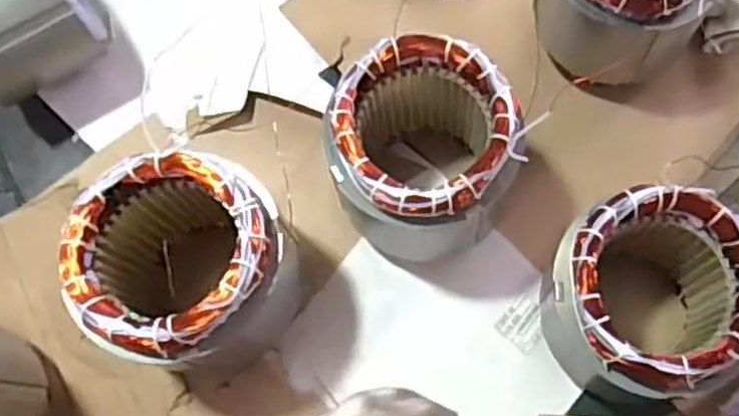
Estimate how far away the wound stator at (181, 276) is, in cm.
58.7
